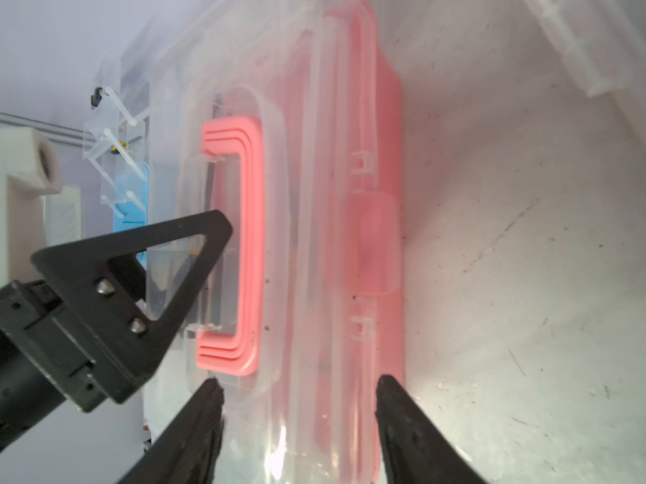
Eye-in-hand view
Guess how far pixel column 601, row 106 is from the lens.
5.9 in
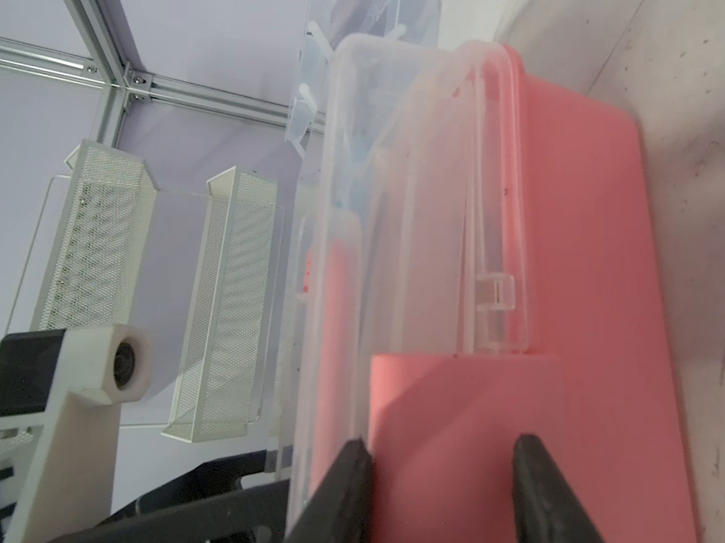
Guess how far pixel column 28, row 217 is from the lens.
27.3 in
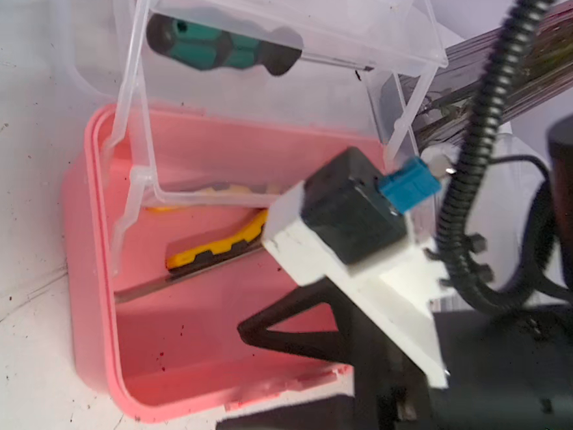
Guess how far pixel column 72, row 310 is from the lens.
9.4 in
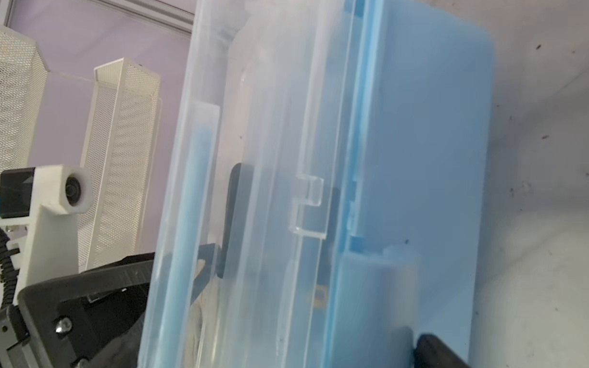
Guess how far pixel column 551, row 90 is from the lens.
6.3 in
